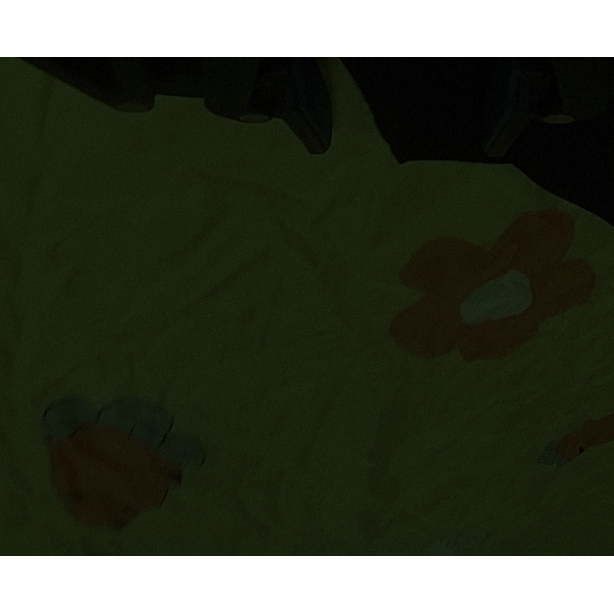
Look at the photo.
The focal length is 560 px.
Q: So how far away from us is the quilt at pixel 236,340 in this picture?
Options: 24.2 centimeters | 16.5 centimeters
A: 24.2 centimeters
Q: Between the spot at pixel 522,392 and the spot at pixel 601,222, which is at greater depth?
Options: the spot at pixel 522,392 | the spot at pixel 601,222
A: the spot at pixel 522,392
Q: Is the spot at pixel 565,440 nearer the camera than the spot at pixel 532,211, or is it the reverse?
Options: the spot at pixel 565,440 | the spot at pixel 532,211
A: the spot at pixel 532,211
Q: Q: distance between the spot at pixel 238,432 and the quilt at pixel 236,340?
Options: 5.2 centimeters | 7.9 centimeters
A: 7.9 centimeters
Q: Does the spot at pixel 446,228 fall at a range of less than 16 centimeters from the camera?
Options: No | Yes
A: No
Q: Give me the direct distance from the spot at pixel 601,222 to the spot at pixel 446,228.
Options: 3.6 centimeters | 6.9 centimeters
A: 6.9 centimeters
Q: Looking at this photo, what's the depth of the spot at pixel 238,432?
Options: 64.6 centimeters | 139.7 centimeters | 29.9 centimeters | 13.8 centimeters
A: 29.9 centimeters
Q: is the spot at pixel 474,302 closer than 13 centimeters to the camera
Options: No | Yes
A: No
